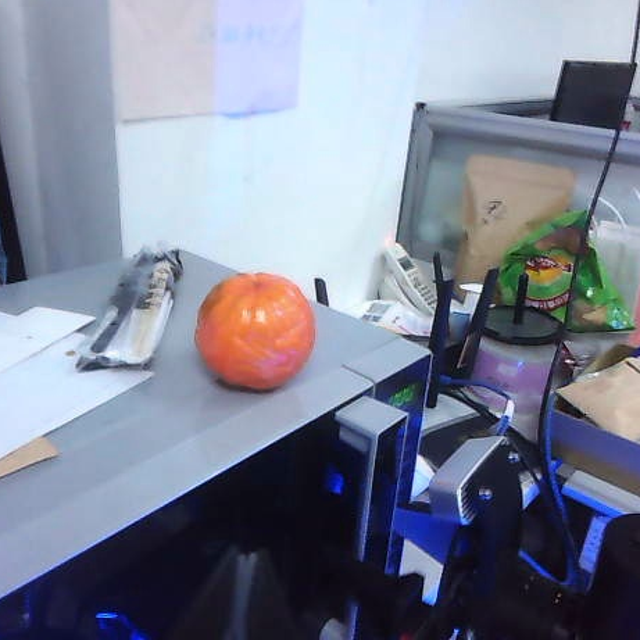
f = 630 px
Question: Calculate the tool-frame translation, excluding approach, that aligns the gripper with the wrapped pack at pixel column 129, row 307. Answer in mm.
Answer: 133 mm left, then 158 mm down

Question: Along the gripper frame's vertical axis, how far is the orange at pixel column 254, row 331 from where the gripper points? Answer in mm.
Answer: 113 mm down

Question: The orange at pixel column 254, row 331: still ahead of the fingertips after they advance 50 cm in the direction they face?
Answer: no

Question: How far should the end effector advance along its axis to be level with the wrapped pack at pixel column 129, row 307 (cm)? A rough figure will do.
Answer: 36 cm

